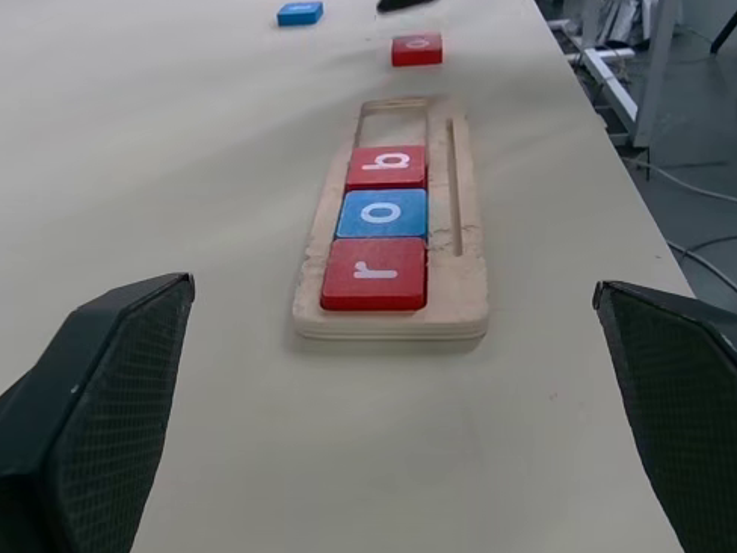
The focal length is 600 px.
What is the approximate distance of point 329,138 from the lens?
27.5 centimetres

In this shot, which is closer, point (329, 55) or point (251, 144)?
point (251, 144)

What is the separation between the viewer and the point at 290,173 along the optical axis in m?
0.253

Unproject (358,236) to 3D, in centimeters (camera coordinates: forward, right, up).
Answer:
(19.4, -0.3, 1.3)

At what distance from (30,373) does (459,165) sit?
0.622ft

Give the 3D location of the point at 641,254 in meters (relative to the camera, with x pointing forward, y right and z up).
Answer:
(0.189, 0.086, 0.007)

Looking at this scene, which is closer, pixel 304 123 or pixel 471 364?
pixel 471 364

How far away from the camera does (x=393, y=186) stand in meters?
0.219

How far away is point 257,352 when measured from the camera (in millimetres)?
173

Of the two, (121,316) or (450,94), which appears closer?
(121,316)

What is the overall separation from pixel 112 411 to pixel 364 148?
0.624 feet

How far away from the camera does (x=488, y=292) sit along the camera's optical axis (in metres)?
0.173

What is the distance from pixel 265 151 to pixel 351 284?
0.395ft

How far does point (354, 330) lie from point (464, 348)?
0.031 meters

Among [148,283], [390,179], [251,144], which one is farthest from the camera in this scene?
[251,144]

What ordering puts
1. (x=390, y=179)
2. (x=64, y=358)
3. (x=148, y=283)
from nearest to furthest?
(x=64, y=358) < (x=148, y=283) < (x=390, y=179)

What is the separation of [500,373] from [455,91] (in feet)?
0.611

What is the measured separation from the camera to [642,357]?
0.290ft

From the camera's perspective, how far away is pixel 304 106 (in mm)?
307

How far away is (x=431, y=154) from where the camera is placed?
0.241m

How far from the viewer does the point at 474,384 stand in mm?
157

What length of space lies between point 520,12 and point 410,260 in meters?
0.275

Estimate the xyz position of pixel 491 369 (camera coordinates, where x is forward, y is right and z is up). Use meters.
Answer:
(0.160, 0.033, -0.025)
